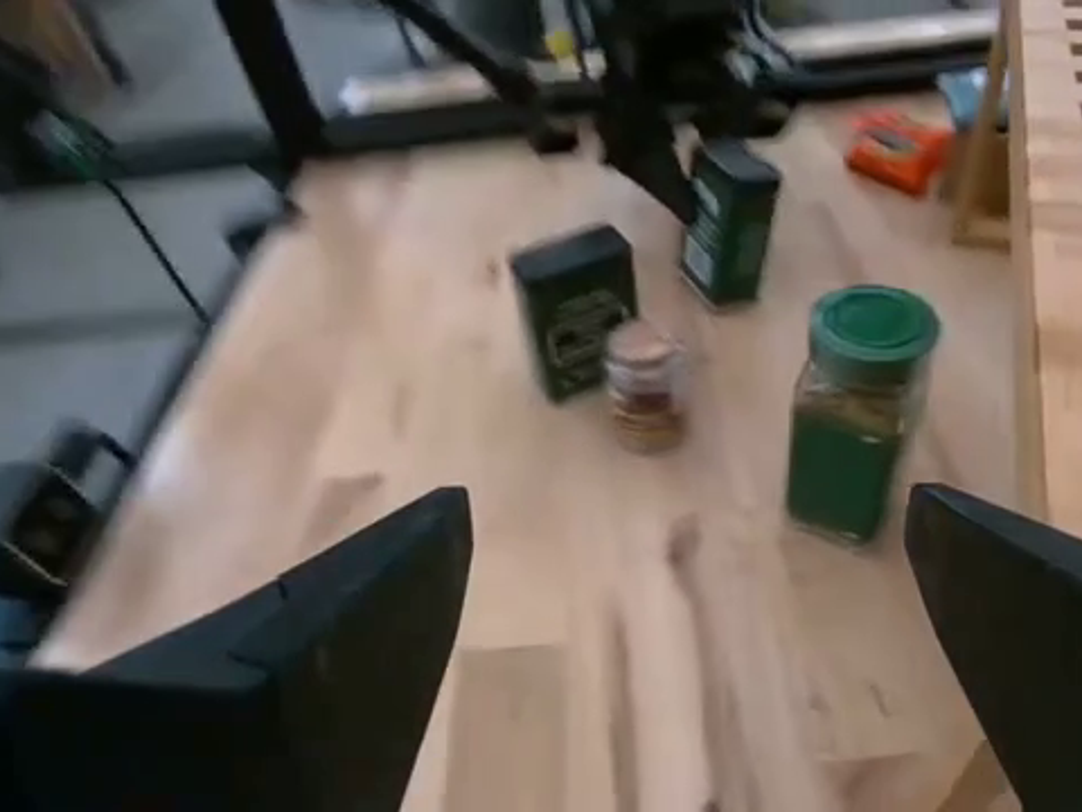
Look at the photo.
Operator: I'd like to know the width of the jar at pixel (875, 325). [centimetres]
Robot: About 4.3 cm.
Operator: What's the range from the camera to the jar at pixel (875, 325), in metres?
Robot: About 0.260 m.
